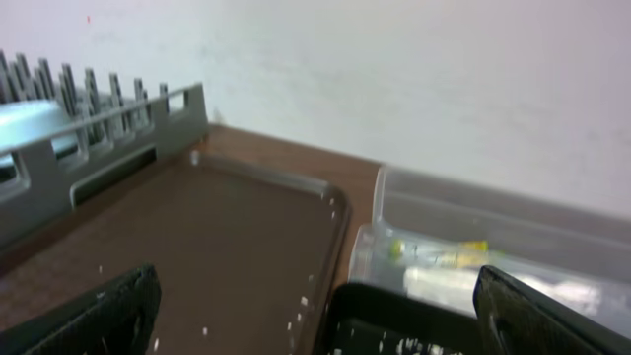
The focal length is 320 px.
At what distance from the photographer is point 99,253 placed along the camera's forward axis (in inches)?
12.76

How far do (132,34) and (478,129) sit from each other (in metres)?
0.688

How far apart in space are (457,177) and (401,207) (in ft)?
0.880

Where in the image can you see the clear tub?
(463, 213)

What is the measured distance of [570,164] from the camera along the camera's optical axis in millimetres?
516

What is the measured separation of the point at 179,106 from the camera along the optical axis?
531mm

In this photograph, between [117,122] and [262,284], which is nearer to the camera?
[262,284]

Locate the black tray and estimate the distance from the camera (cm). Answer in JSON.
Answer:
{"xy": [395, 316], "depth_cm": 28.5}

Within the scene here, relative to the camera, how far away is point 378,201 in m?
0.315

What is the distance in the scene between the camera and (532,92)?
492 millimetres

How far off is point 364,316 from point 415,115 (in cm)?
37.4

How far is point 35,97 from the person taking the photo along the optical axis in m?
0.616

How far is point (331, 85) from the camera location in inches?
22.62

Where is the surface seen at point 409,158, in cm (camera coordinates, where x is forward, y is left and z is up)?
(58.7, -17.8, 3.3)

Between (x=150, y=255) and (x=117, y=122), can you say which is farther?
(x=117, y=122)

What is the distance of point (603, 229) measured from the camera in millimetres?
491

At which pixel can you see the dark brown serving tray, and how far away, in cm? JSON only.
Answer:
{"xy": [197, 237], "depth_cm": 36.6}

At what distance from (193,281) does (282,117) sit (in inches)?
15.24

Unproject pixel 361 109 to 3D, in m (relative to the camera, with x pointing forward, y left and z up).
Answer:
(0.577, -0.088, 0.119)

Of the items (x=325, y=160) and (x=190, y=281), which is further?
(x=325, y=160)
